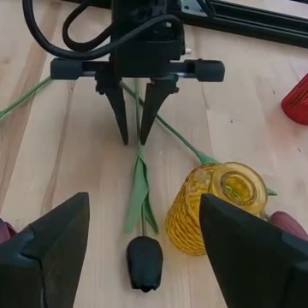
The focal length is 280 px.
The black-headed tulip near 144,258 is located 6 inches from the end effector's fingertips.
